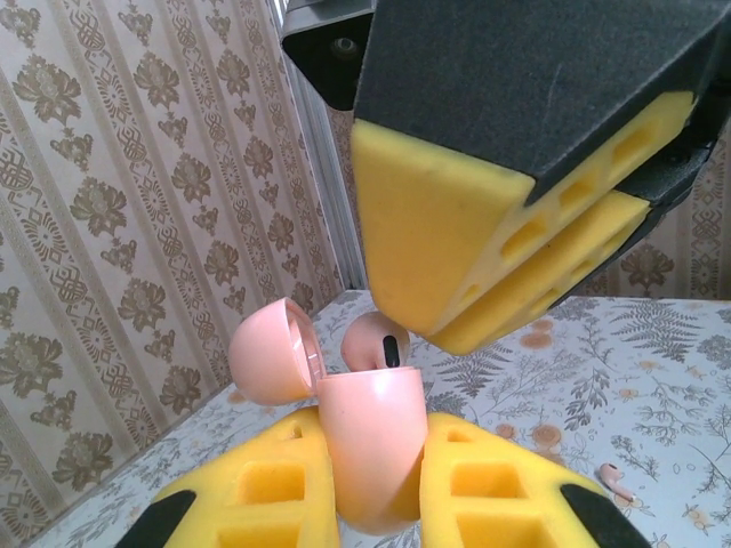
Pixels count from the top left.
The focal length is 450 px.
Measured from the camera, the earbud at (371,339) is 0.09 metres away.
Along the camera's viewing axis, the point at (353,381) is 0.08 metres out.
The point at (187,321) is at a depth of 0.65 metres.
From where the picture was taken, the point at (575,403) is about 0.46 metres away.
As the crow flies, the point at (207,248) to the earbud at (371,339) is 0.63 metres.
